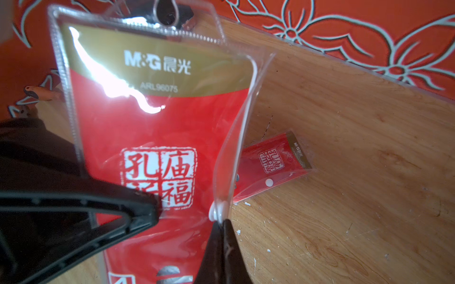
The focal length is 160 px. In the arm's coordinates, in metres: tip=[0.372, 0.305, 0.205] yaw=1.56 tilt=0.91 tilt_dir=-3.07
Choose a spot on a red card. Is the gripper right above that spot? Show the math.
Red card: pixel (152, 123)
Spot straight below the gripper: (235, 223)
Gap right in the image: about -0.030 m
Gap up in the image: about 0.044 m
Image right, in the arm's axes = (cos(yaw), sin(yaw)) = (cos(1.56), sin(1.56)) = (0.011, 1.000)
Image up, in the arm's axes = (-sin(yaw), cos(yaw)) = (-1.000, 0.011)
Move = gap right * image right + gap up * image up = -0.030 * (0.011, 1.000) + 0.044 * (-1.000, 0.011) = (-0.044, -0.030) m
New position = tip + move = (0.372, 0.305) + (-0.044, -0.030) = (0.328, 0.275) m
Distance to move = sqrt((-0.044)^2 + (-0.030)^2) = 0.053 m
Lined up (within 0.02 m)? 0.053 >= 0.02, so no
